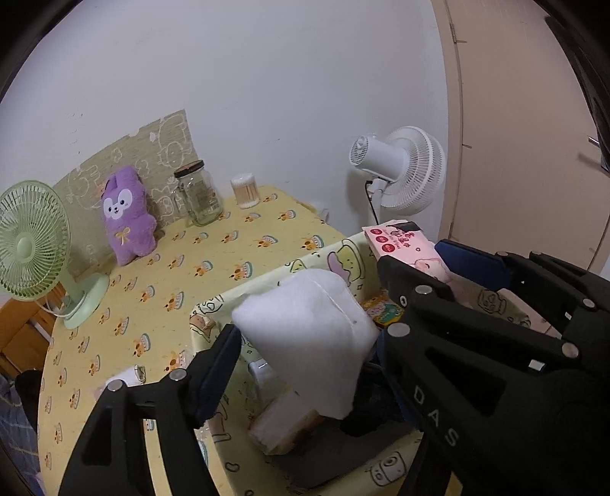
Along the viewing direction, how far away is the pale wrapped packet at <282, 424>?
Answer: Around 10.9 cm
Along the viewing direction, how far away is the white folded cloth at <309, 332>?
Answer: Around 10.6 cm
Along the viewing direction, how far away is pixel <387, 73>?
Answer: Around 59.2 cm
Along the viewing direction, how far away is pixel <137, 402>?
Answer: Around 5.6 cm
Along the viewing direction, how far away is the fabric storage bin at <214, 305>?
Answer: Around 16.0 cm
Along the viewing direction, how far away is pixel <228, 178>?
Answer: Around 58.4 cm
